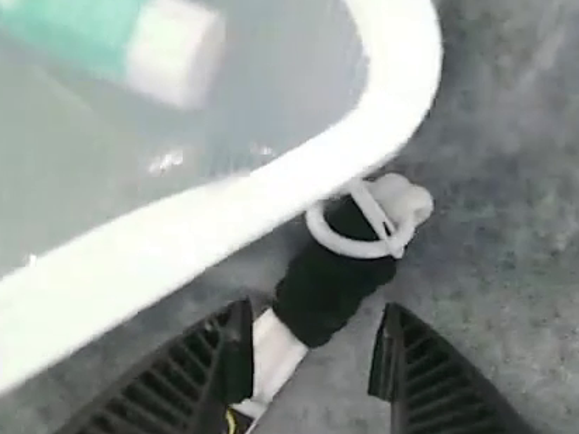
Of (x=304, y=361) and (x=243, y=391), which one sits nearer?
(x=243, y=391)

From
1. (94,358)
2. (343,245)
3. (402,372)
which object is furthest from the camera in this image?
(94,358)

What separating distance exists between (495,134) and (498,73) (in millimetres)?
13

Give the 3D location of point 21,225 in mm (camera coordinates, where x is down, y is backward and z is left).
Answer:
(2, -151, 63)

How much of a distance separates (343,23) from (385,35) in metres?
0.016

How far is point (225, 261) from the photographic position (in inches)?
5.76

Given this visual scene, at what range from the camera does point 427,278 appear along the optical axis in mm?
145

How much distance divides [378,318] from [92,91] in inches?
3.27

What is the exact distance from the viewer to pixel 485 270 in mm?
144

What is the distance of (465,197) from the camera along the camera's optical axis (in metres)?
0.141

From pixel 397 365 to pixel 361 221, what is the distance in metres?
0.034

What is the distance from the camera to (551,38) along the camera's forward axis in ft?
0.436

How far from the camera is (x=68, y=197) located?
0.148m

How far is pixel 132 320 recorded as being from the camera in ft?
0.498

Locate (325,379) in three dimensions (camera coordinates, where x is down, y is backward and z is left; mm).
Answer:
(39, -151, -9)

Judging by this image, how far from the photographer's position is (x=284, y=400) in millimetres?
153

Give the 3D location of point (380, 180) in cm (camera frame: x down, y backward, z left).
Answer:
(-0.8, -13.9, -2.0)

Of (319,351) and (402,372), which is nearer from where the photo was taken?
(402,372)

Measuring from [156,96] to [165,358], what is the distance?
0.053 meters

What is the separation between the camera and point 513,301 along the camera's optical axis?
0.145m

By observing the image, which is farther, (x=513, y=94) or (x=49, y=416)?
(x=49, y=416)

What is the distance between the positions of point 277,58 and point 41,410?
103 millimetres

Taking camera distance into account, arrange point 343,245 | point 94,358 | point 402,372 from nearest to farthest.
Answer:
point 402,372, point 343,245, point 94,358
